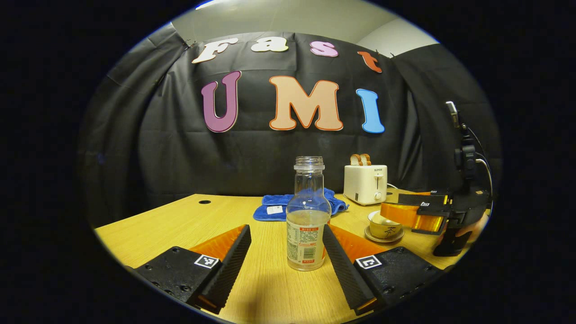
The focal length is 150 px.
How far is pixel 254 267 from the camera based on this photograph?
0.568 feet

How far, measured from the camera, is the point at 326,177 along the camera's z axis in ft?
2.136

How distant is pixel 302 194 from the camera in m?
0.172

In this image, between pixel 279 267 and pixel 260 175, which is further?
pixel 260 175

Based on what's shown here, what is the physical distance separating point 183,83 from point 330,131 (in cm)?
86.7

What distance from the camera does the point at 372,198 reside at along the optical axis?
0.446 meters

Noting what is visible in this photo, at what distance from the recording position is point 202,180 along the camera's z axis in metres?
0.604

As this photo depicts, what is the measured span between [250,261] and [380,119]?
0.877 meters

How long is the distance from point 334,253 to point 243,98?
694 millimetres

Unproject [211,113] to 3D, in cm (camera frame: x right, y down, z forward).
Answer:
(-36.0, -27.4, 56.5)

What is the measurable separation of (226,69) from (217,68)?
6.6 centimetres

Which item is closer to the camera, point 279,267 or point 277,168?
point 279,267

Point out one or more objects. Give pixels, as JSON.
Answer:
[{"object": "water bottle", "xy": [307, 221]}]

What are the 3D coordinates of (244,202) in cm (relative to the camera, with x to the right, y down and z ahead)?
(-18.2, 17.3, 55.2)

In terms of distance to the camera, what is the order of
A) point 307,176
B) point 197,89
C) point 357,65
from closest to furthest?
point 307,176, point 197,89, point 357,65

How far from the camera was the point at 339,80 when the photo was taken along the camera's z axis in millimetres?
615

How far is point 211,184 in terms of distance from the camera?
0.613 m

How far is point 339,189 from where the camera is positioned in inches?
26.01
